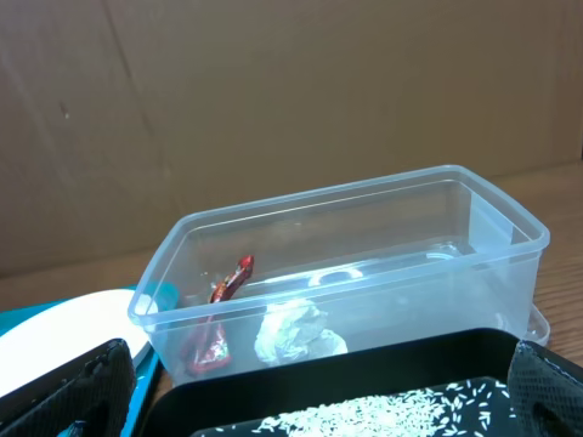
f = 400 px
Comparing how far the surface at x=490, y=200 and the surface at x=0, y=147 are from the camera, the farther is the surface at x=0, y=147.
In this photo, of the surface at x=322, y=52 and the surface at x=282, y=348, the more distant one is the surface at x=322, y=52.
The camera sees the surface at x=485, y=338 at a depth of 28.0 centimetres.
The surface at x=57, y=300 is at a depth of 55.6 centimetres.
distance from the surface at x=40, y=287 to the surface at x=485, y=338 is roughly 60.4 centimetres
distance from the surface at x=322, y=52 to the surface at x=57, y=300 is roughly 49.5 centimetres
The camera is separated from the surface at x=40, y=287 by 60.3 centimetres.
